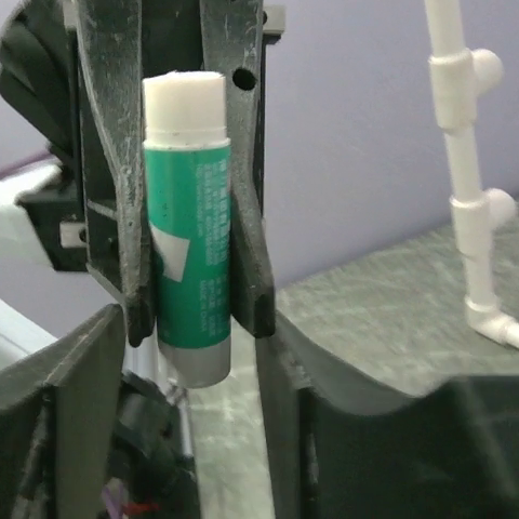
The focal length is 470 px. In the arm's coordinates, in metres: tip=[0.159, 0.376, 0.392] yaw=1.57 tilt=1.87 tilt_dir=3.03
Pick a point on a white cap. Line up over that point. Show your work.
White cap: pixel (183, 94)
Spot straight below the gripper: (191, 316)
Error right in the picture ≈ 0.025 m
Error up in the picture ≈ -0.013 m (measured in the arm's xy plane; from this camera angle, the point appears above the landing spot)
Picture right, in the arm's axes = (cos(yaw), sin(yaw)) = (cos(1.57), sin(1.57)) = (0.001, 1.000)
Picture up, in the arm's axes = (-sin(yaw), cos(yaw)) = (-1.000, 0.001)
Move = error right * picture right + error up * picture up = 0.025 * (0.001, 1.000) + (-0.013) * (-1.000, 0.001) = (0.013, 0.025) m
Target = tip + move = (0.159, 0.376) + (0.013, 0.025) = (0.172, 0.401) m
Distance to move = sqrt(0.013^2 + 0.025^2) = 0.028 m
Lined up before moving (within 0.02 m)? 0.028 >= 0.02, so no
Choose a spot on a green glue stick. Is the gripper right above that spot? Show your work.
Green glue stick: pixel (186, 145)
Spot straight below the gripper: (191, 316)
Error right in the picture ≈ 0.022 m
Error up in the picture ≈ -0.017 m (measured in the arm's xy plane; from this camera angle, the point appears above the landing spot)
Picture right, in the arm's axes = (cos(yaw), sin(yaw)) = (cos(1.57), sin(1.57)) = (0.001, 1.000)
Picture up, in the arm's axes = (-sin(yaw), cos(yaw)) = (-1.000, 0.001)
Move = error right * picture right + error up * picture up = 0.022 * (0.001, 1.000) + (-0.017) * (-1.000, 0.001) = (0.017, 0.022) m
Target = tip + move = (0.159, 0.376) + (0.017, 0.022) = (0.176, 0.398) m
Distance to move = sqrt(0.017^2 + 0.022^2) = 0.028 m
Lined up (within 0.02 m)? 0.028 >= 0.02, so no
